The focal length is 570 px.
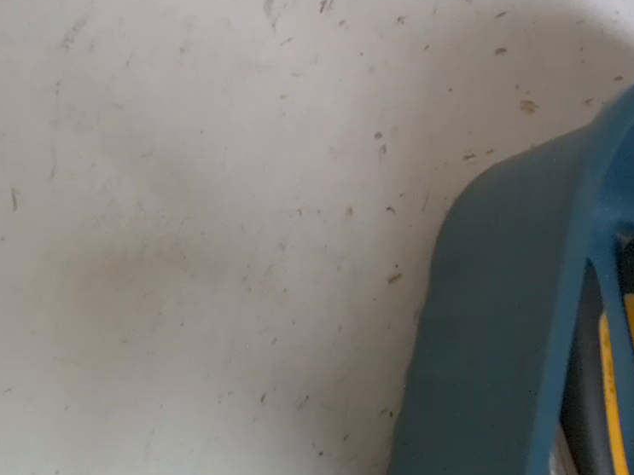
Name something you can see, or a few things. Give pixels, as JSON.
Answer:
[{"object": "storage box", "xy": [470, 363]}]

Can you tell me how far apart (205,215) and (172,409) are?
0.049 metres

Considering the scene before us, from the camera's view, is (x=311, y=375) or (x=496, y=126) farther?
(x=496, y=126)

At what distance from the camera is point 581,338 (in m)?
0.186

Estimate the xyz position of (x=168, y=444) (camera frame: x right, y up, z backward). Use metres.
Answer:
(-0.039, -0.050, -0.144)

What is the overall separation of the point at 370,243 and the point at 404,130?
3.5 cm

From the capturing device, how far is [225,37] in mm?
158

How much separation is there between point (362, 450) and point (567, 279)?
8.0 centimetres

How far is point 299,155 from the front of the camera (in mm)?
165

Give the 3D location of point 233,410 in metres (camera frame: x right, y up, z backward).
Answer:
(-0.023, -0.044, -0.152)

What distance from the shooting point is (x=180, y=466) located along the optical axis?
145mm

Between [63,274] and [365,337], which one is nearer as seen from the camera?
[63,274]

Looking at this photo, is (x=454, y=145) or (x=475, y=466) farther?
(x=454, y=145)

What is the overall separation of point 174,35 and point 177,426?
0.319 feet

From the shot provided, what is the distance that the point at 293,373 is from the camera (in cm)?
16.0

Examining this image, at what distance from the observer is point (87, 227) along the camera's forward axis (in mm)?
139

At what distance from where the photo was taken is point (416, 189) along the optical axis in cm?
18.2

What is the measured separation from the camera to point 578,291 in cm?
11.7
